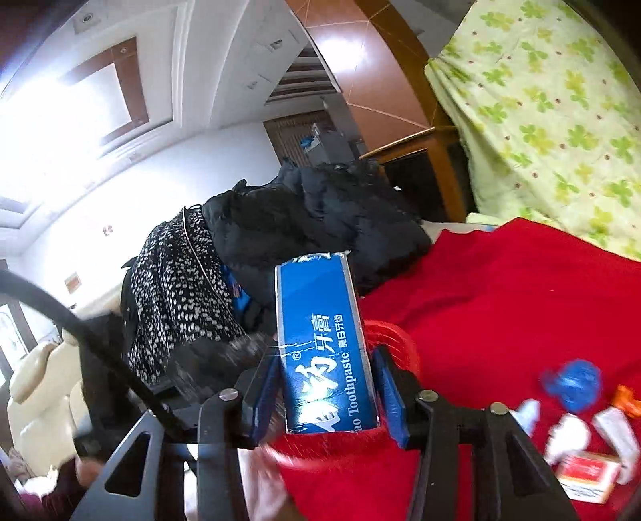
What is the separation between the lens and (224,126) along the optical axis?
3.60 m

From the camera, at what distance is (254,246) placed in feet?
1.96

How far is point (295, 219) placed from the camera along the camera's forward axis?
0.77m

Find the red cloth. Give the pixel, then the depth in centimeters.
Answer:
(521, 289), 43.0 centimeters

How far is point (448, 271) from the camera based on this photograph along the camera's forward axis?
22.92 inches

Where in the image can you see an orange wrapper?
(627, 396)

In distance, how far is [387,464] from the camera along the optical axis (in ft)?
0.87

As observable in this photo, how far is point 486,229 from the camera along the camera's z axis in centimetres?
62.4

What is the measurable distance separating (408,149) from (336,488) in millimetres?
1092

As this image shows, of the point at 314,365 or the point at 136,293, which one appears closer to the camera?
the point at 314,365

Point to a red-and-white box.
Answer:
(585, 474)

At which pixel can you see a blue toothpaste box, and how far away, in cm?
(324, 344), 10.8 cm

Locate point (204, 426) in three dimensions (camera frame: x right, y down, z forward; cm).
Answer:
(-3.7, 4.5, 6.1)

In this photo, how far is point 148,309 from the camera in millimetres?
561

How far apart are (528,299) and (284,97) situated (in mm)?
4657

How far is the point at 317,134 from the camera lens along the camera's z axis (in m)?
3.96

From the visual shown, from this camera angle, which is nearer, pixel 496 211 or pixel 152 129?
pixel 496 211

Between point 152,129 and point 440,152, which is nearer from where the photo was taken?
point 440,152

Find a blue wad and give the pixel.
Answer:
(573, 384)

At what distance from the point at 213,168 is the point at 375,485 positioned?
450.3cm

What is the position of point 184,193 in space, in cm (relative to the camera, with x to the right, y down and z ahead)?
(-230.6, -146.3, 339.4)

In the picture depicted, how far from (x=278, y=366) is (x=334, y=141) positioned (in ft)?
15.75
